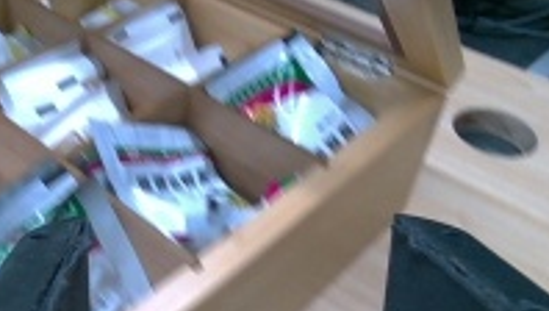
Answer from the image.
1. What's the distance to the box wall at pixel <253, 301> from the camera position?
21.3 centimeters
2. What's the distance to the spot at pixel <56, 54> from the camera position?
27.5 centimeters
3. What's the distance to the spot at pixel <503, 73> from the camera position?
45.0 centimeters
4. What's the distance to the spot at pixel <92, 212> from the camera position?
20.1 centimeters
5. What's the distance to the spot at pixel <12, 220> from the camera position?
19.3 centimeters
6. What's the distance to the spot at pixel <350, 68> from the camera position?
29.1 centimeters
